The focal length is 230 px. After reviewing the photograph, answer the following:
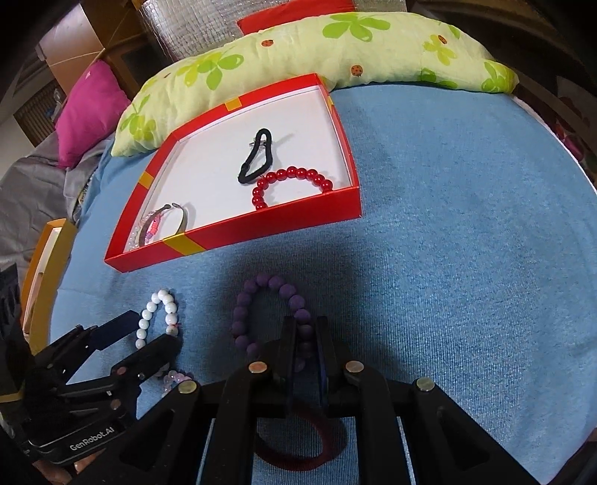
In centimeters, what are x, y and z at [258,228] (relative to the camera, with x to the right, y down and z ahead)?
(-3.0, -2.3, 15.2)

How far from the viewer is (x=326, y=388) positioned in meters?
0.064

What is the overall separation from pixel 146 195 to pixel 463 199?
352 millimetres

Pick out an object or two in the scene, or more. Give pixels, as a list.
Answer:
- purple bracelet [261, 309]
- dark red band [298, 448]

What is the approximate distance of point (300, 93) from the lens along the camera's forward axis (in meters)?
0.266

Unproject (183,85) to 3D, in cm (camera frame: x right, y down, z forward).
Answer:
(-20.1, -30.0, 26.4)

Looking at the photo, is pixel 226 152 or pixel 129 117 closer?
pixel 226 152

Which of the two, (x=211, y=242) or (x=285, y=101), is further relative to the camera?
(x=285, y=101)

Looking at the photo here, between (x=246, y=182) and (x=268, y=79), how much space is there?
0.682ft

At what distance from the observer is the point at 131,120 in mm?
299

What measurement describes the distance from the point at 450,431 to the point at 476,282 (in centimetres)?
9.7

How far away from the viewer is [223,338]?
133 mm

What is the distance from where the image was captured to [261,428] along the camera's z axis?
0.324 feet

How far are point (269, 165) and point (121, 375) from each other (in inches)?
7.70

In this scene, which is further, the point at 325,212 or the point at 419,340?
the point at 325,212

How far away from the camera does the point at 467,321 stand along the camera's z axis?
98 mm

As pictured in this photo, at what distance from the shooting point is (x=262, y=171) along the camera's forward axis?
18.5cm

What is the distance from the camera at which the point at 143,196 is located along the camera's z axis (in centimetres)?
24.3
